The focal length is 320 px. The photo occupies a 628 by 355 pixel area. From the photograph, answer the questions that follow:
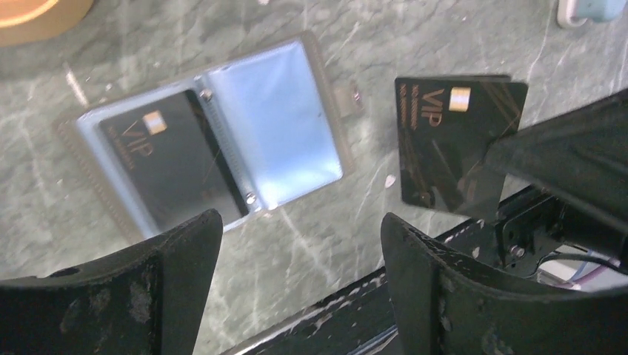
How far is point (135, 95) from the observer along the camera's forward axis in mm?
180

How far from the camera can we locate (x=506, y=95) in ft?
0.47

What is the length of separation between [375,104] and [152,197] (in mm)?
165

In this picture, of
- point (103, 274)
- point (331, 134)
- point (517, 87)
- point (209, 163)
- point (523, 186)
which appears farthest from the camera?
point (523, 186)

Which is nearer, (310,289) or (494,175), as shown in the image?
(494,175)

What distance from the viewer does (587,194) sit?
0.14 metres

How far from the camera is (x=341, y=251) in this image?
26.0cm

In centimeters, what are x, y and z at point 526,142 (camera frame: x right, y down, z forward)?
(9.9, -1.7, 14.6)

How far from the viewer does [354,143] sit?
0.24 meters

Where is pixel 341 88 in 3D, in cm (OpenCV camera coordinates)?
(2.0, -6.5, 22.7)

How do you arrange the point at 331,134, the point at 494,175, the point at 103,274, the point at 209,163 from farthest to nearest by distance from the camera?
the point at 331,134 → the point at 209,163 → the point at 494,175 → the point at 103,274

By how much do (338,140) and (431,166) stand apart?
75 mm

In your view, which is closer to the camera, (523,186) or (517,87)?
(517,87)

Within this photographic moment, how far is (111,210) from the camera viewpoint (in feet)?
0.63

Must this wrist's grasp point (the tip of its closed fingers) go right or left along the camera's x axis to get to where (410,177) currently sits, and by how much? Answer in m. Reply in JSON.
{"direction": "right", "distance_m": 0.065}

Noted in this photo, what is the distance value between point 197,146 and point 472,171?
15.6 cm

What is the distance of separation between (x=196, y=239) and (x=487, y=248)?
0.989 feet

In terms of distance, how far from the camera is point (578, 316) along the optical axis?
1.68 inches

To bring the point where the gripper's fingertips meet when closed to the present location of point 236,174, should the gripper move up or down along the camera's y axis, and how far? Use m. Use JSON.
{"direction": "up", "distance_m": 0.020}

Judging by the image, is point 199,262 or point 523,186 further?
point 523,186

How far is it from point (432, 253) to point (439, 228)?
21.6 cm

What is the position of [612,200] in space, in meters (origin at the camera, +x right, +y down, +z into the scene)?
(0.130, 0.009, 0.138)

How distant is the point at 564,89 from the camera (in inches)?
12.22

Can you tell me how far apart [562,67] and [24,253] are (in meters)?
0.45

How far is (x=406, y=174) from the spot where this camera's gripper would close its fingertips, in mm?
80

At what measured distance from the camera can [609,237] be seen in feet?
0.96

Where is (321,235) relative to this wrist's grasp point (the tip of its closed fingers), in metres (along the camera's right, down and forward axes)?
(0.012, 0.026, 0.100)
